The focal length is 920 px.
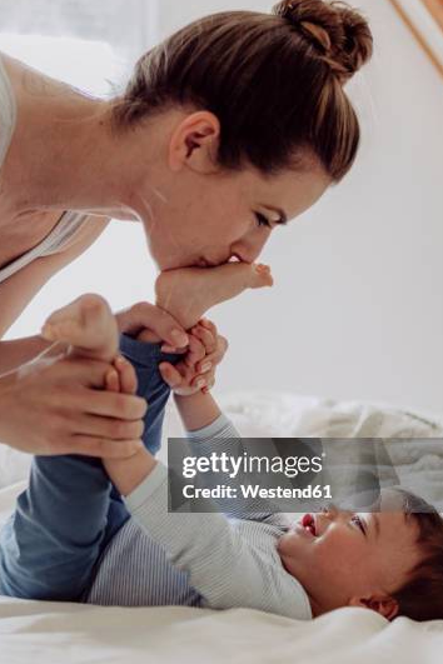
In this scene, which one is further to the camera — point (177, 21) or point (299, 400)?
point (177, 21)

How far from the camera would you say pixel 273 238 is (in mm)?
2846

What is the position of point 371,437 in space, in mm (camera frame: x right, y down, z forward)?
(299, 210, 1826)

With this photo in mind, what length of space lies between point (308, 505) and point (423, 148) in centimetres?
175

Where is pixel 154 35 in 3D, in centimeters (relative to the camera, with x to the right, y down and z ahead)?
(-20, -90, 280)

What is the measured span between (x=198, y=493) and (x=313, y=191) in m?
0.41

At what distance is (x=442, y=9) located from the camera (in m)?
2.42

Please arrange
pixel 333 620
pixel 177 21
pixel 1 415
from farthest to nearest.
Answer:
1. pixel 177 21
2. pixel 333 620
3. pixel 1 415

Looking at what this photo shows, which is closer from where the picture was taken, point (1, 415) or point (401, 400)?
point (1, 415)

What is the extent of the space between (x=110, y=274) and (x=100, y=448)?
1673mm

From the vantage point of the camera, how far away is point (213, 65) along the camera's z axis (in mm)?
977

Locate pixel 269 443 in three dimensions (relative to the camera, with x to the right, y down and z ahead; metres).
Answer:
(0.08, 0.20, 1.61)

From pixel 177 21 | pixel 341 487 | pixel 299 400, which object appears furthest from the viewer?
pixel 177 21

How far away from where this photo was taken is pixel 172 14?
277 cm

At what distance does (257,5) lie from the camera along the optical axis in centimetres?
280

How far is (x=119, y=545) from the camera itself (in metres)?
1.18

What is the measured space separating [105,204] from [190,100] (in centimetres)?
17

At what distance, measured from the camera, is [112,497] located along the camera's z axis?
1.24 metres

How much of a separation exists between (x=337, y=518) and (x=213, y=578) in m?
0.24

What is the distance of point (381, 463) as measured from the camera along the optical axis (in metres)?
1.72

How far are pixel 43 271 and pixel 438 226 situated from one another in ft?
5.89

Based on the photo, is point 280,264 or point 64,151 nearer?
point 64,151

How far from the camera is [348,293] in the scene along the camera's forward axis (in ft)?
9.52
